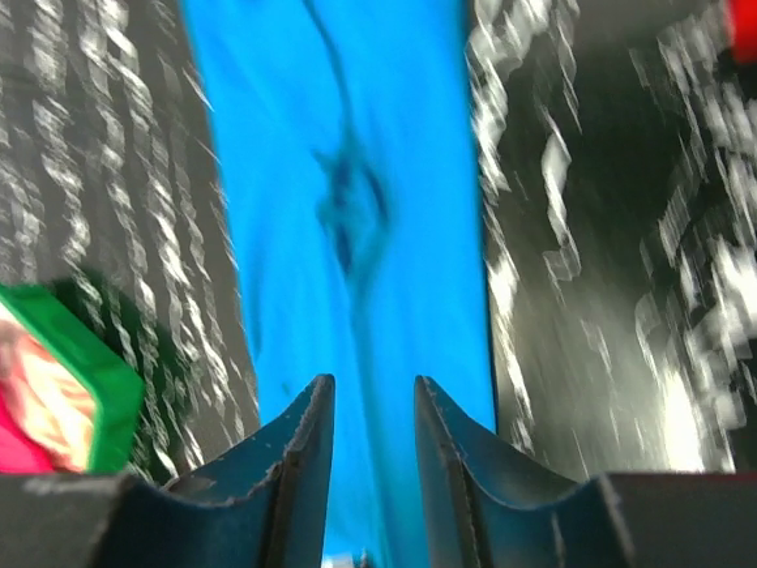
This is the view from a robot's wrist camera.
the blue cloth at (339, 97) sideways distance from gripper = left: 2.3 cm
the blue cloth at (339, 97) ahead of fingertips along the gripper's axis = 25.7 cm
